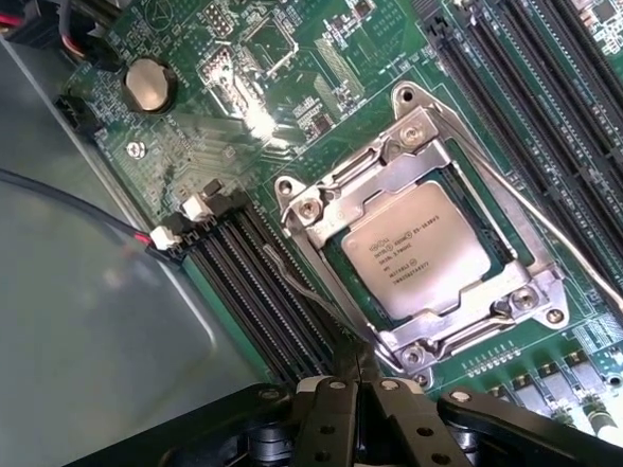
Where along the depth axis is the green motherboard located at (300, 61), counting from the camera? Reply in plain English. Measured from the camera, the green motherboard located at (300, 61) is 6.1 in away.
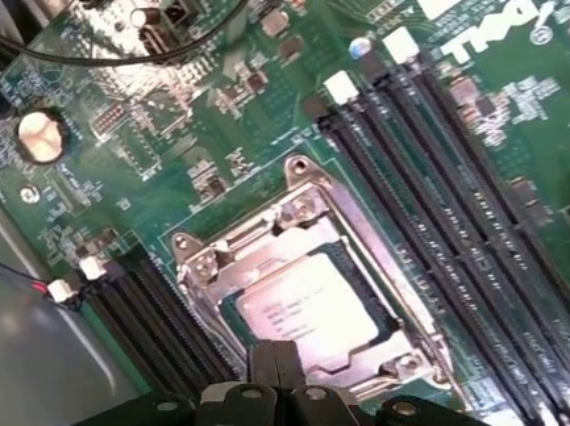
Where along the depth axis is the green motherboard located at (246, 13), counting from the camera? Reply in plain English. Measured from the camera, the green motherboard located at (246, 13) is 6.8 in away.
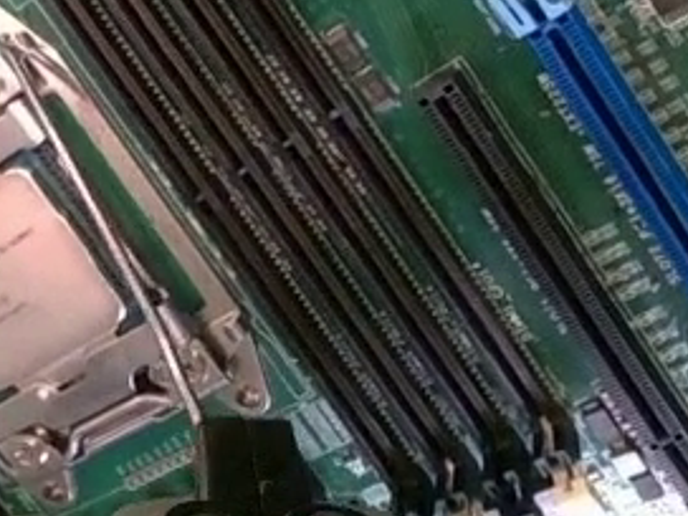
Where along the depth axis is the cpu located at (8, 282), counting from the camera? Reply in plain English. Measured from the camera, the cpu located at (8, 282) is 7.8 in away.
